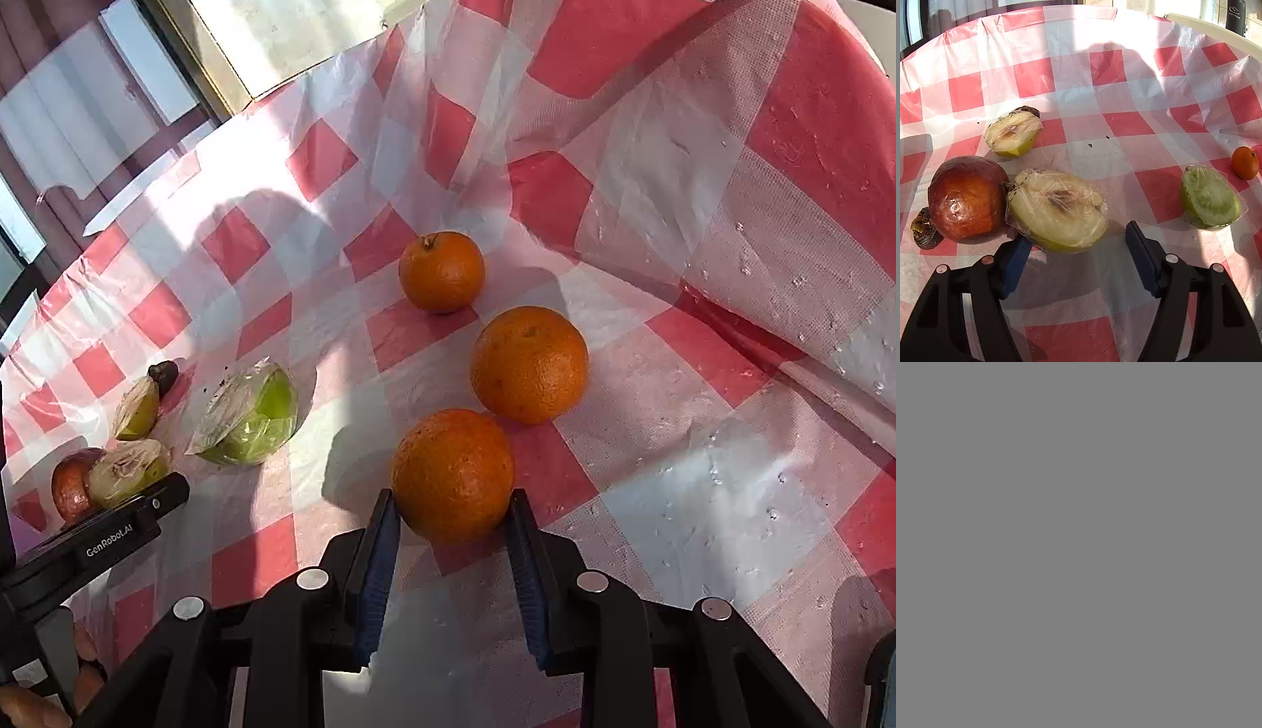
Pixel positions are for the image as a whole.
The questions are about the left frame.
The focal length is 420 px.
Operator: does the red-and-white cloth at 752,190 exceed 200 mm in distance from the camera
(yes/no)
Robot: No
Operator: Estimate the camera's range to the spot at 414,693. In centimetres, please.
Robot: 9.5
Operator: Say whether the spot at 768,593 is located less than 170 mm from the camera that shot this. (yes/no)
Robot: Yes
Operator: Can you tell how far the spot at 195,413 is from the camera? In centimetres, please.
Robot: 27.4
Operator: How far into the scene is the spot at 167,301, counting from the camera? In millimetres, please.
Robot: 348
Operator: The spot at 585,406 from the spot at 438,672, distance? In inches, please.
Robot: 4.1
